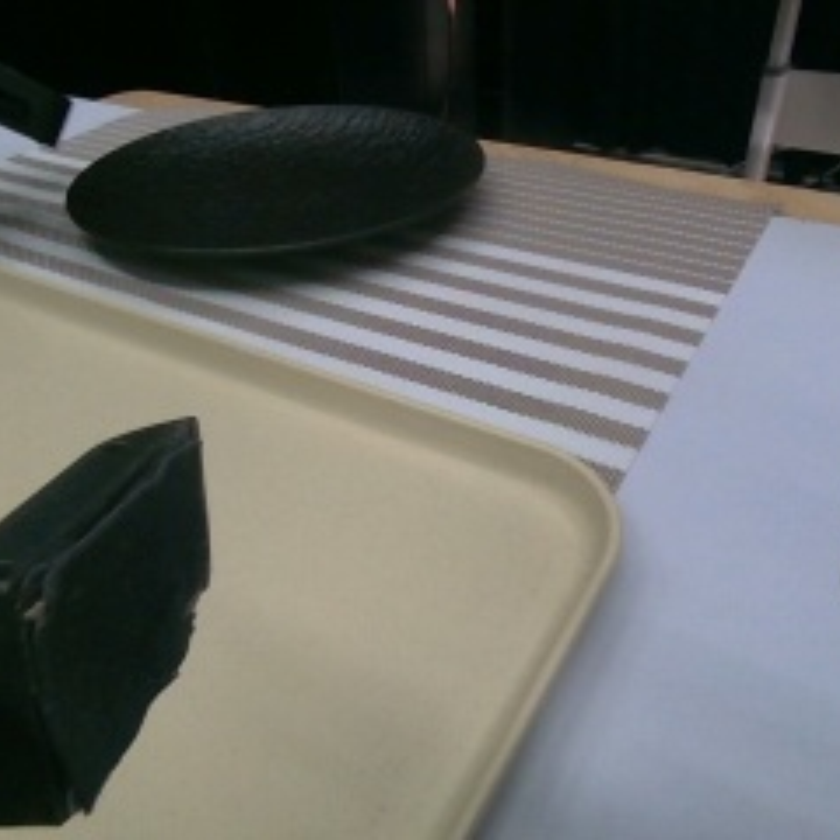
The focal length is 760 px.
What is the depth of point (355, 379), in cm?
27.5
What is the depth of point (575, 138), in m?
2.095
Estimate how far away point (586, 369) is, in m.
0.275
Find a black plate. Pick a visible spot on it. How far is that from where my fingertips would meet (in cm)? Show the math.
Where the fingertips would meet: pixel (510, 463), depth ≈ 11.2 cm
Black plate: pixel (278, 180), depth ≈ 41.1 cm
Forward = object depth - fingertip depth = 41.1 - 11.2 = 29.9 cm
Right of the fingertips ≈ -10.2 cm
Down from the fingertips ≈ -13.6 cm
Straight-line distance = √(forward² + right² + down²) = √(29.9² + (-10.2)² + (-13.6)²) = 34.4 cm
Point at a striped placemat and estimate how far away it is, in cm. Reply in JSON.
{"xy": [526, 313], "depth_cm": 30.8}
